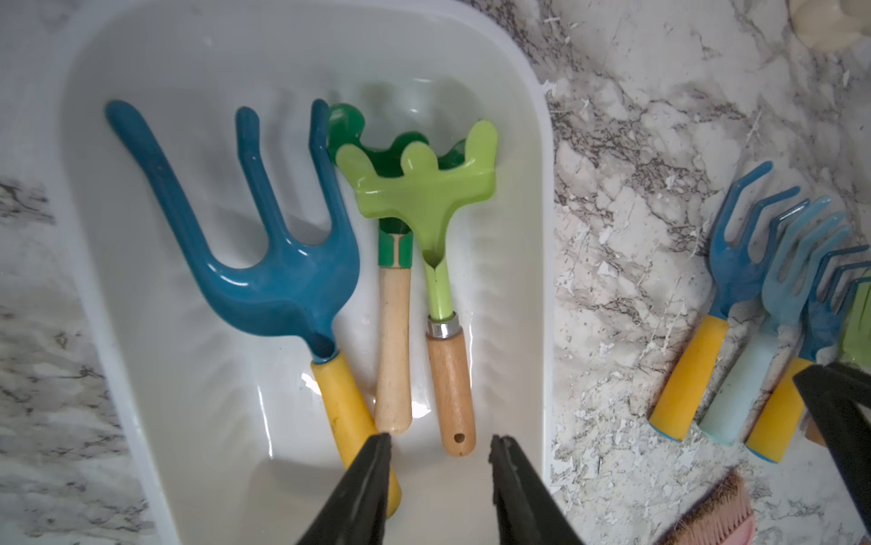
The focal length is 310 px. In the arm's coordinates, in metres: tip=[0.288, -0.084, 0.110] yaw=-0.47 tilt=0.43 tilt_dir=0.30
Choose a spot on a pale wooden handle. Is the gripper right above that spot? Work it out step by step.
Pale wooden handle: pixel (393, 349)
Where the gripper would land: (394, 348)
Error right in the picture ≈ 0.000 m
Error up in the picture ≈ 0.000 m
Picture right, in the arm's axes = (cos(yaw), sin(yaw)) = (cos(-0.47), sin(-0.47)) = (0.892, -0.453)
Picture up, in the arm's axes = (-sin(yaw), cos(yaw)) = (0.453, 0.892)
Move = error right * picture right + error up * picture up = 0.000 * (0.892, -0.453) + 0.000 * (0.453, 0.892) = (0.000, 0.000) m
New position = tip + move = (0.288, -0.084) + (0.000, 0.000) = (0.288, -0.084) m
Length of the move = sqrt(0.000^2 + 0.000^2) = 0.000 m
Lined up (within 0.02 m)? 0.000 < 0.02, so yes
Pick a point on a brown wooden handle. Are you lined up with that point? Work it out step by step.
Brown wooden handle: pixel (450, 378)
Where the gripper would land: (394, 348)
Error right in the picture ≈ 0.032 m
Error up in the picture ≈ -0.019 m
Picture right, in the arm's axes = (cos(yaw), sin(yaw)) = (cos(-0.47), sin(-0.47)) = (0.892, -0.453)
Picture up, in the arm's axes = (-sin(yaw), cos(yaw)) = (0.453, 0.892)
Move = error right * picture right + error up * picture up = 0.032 * (0.892, -0.453) + (-0.019) * (0.453, 0.892) = (0.020, -0.031) m
New position = tip + move = (0.288, -0.084) + (0.020, -0.031) = (0.308, -0.115) m
Length of the move = sqrt(0.020^2 + (-0.031)^2) = 0.037 m
Lined up (within 0.02 m)? 0.037 >= 0.02, so no
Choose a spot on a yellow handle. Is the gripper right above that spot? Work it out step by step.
Yellow handle: pixel (349, 405)
Where the gripper would land: (394, 348)
Error right in the picture ≈ -0.026 m
Error up in the picture ≈ -0.024 m
Picture right, in the arm's axes = (cos(yaw), sin(yaw)) = (cos(-0.47), sin(-0.47)) = (0.892, -0.453)
Picture up, in the arm's axes = (-sin(yaw), cos(yaw)) = (0.453, 0.892)
Move = error right * picture right + error up * picture up = -0.026 * (0.892, -0.453) + (-0.024) * (0.453, 0.892) = (-0.034, -0.010) m
New position = tip + move = (0.288, -0.084) + (-0.034, -0.010) = (0.254, -0.094) m
Length of the move = sqrt((-0.034)^2 + (-0.010)^2) = 0.035 m
Lined up (within 0.02 m)? 0.035 >= 0.02, so no
